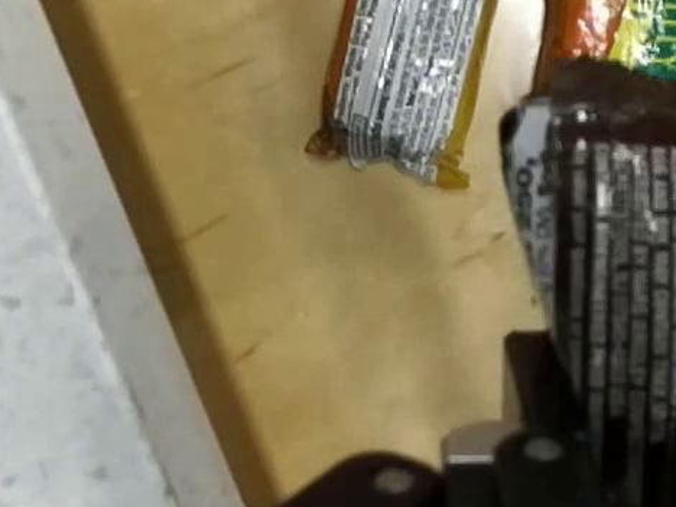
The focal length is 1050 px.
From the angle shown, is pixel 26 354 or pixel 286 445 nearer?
pixel 26 354

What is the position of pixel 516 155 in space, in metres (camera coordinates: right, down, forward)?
(0.024, -0.013, 0.142)

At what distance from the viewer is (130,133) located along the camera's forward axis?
324mm

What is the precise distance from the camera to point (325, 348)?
0.326 m

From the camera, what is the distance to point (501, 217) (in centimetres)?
31.6

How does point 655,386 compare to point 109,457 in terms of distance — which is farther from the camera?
point 109,457

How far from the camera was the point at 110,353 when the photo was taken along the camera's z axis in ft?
0.571

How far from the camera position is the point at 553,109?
13.8 centimetres

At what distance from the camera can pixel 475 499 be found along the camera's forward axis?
12.1 centimetres

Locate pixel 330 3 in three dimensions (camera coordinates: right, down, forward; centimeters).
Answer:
(-0.2, -7.4, 31.5)

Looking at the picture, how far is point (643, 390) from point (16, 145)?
103 millimetres

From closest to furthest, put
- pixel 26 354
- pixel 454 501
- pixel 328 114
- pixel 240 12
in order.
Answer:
pixel 454 501, pixel 26 354, pixel 328 114, pixel 240 12

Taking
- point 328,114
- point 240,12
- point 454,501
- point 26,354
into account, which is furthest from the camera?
point 240,12

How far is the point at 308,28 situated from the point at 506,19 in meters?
0.058

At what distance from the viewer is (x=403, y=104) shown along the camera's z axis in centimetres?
29.1

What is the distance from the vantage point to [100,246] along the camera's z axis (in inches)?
7.37

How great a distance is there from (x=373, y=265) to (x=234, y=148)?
0.055 meters

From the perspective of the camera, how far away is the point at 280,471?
331mm

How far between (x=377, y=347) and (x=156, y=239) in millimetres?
75

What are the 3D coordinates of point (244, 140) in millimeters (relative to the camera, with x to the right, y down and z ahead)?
(-28, -34, 322)

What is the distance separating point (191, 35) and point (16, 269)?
162mm

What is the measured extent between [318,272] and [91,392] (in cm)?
15.4

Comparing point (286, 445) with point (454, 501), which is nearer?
point (454, 501)
